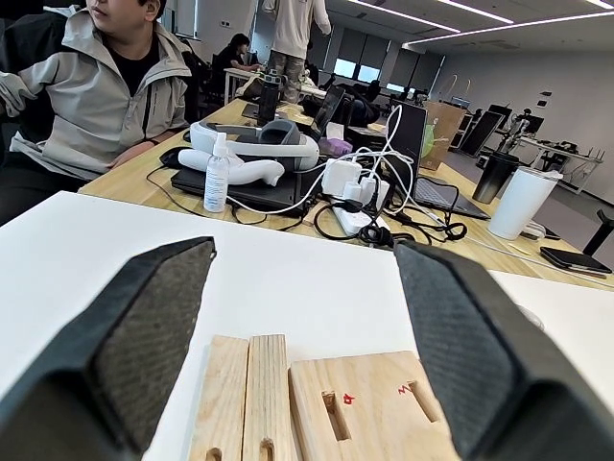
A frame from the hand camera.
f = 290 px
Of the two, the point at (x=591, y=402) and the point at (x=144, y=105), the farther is the point at (x=144, y=105).
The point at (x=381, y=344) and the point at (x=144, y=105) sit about 938 millimeters from each other.
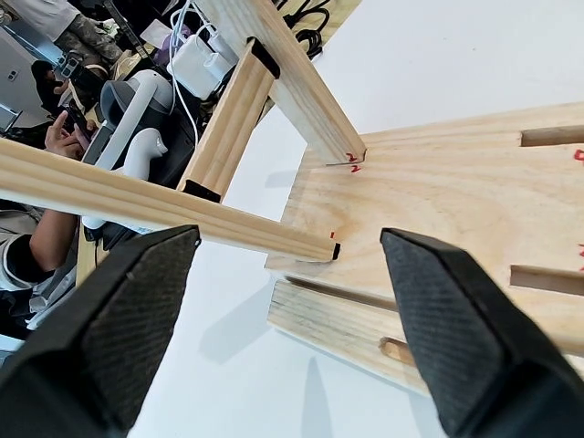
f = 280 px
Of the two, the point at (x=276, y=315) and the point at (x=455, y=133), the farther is the point at (x=276, y=315).
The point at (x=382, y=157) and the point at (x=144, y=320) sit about 204 millimeters from each other.
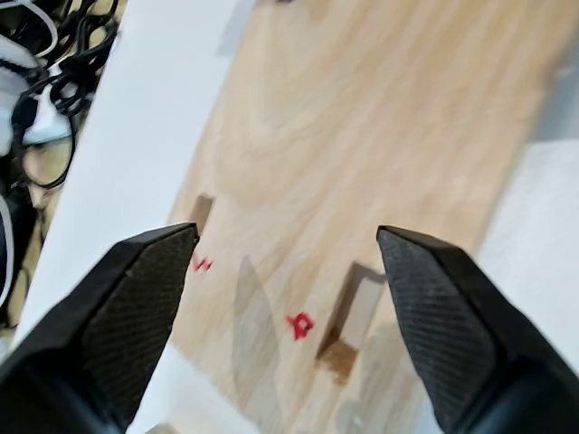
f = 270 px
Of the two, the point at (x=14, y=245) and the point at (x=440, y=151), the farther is the point at (x=14, y=245).
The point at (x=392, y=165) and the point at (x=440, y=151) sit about 17 millimeters from each other.
